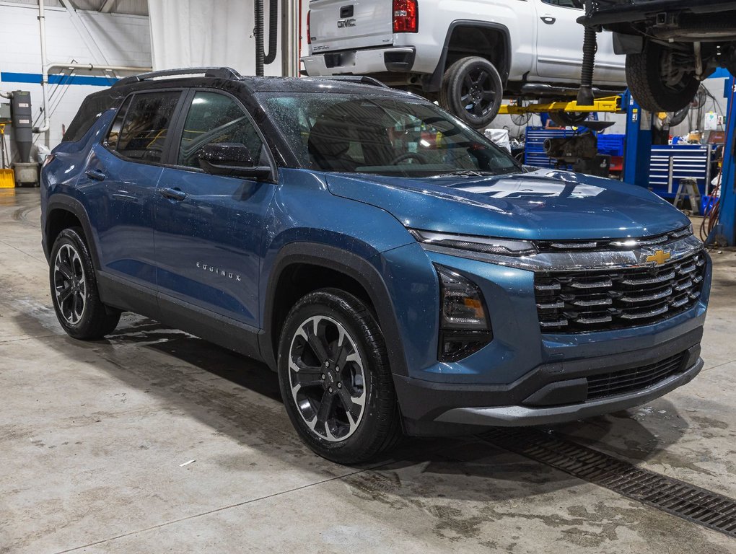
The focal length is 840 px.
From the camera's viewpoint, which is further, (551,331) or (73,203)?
(73,203)

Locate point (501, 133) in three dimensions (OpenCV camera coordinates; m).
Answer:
(2.99, -3.20, 18.70)

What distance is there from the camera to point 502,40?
9539 mm

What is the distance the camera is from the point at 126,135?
4.96 m

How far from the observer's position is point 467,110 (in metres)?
9.31

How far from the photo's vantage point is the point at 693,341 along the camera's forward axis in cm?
361

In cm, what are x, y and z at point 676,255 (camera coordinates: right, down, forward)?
(127, -9, 344)

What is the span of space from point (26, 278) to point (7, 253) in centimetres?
157

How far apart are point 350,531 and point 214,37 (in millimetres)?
9704

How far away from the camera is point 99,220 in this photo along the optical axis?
4969 mm

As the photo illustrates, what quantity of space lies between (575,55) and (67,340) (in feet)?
23.7

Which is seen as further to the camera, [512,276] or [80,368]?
[80,368]

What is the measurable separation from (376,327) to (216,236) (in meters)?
1.11

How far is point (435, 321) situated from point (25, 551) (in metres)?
1.59

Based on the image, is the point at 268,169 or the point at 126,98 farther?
the point at 126,98

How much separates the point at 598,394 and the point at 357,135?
5.60ft

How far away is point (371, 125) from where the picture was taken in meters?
4.18

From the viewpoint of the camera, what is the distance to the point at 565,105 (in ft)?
39.5

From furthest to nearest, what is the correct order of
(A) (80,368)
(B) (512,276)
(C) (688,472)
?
(A) (80,368), (C) (688,472), (B) (512,276)

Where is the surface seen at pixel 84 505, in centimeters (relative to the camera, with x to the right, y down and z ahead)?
(-106, 85, 312)

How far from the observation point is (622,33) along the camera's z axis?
23.1 feet

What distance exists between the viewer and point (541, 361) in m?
3.02

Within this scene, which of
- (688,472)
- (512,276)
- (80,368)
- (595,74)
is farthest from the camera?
(595,74)
